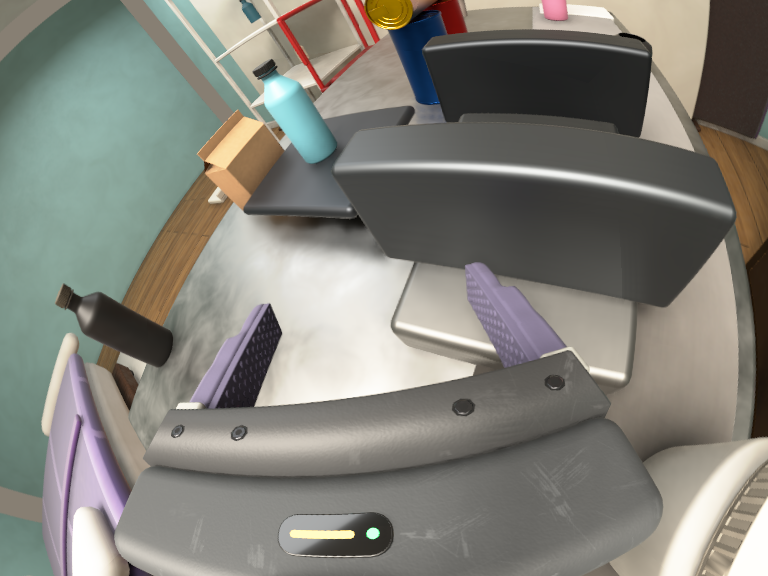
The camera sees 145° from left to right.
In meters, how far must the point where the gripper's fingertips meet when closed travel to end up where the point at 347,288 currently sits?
0.127

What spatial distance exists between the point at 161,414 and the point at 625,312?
0.488m

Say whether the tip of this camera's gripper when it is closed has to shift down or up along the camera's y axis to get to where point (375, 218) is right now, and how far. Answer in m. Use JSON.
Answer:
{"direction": "up", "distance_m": 0.048}

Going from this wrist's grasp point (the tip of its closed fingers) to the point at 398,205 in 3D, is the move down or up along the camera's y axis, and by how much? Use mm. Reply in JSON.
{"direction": "up", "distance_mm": 50}

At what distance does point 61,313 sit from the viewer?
5.721 ft

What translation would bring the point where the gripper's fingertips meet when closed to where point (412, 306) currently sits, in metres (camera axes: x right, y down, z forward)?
(0.027, 0.005, 0.044)

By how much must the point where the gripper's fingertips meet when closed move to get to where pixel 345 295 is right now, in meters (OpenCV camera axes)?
(-0.027, 0.000, 0.121)

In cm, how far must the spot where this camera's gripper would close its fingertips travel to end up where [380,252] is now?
13.5

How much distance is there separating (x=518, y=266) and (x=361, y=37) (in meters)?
1.756

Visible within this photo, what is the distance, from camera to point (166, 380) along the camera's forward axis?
1.058ft

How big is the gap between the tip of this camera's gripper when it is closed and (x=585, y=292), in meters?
0.130

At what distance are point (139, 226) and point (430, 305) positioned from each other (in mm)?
3507

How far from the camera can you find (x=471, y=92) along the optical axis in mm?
230

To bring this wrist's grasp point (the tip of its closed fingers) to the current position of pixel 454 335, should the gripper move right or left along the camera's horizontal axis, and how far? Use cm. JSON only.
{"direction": "right", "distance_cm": 5.0}

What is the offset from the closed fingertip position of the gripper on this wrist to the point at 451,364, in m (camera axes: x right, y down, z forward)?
(0.056, 0.048, 0.056)

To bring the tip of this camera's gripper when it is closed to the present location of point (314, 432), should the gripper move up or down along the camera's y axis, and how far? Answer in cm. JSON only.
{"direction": "down", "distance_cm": 2.4}

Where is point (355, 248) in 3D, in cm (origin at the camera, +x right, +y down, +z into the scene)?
(-2.8, -3.9, 29.6)

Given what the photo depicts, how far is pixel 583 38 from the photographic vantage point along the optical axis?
14.1cm

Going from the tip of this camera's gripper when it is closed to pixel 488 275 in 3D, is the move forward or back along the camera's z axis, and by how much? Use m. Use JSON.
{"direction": "back", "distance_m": 0.023}

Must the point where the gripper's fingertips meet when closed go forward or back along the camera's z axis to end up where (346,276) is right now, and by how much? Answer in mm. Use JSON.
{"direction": "forward", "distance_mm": 131}
